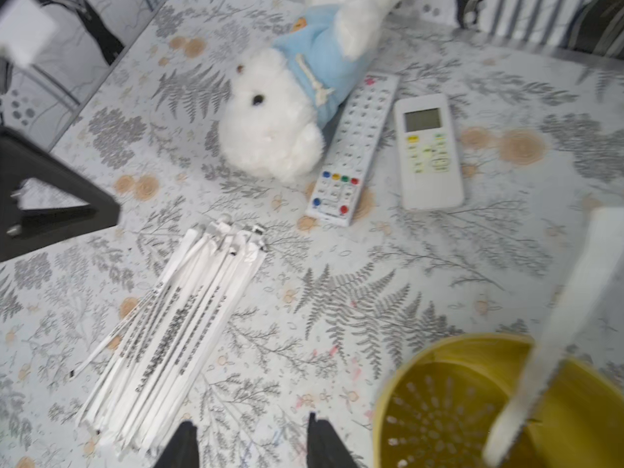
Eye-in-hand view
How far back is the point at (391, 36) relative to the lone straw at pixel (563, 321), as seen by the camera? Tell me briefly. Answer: The gap is 310 mm.
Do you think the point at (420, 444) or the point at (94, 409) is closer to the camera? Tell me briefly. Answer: The point at (420, 444) is the nearer one.
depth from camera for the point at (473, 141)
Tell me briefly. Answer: I'd estimate 395 mm.
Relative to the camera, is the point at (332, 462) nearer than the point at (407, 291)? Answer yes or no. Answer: yes
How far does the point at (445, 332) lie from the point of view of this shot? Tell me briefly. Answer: About 328 mm from the camera.
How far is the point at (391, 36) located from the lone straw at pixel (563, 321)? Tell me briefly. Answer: Around 412 mm, point to point.
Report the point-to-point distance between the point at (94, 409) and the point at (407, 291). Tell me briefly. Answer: Estimated: 353 mm.
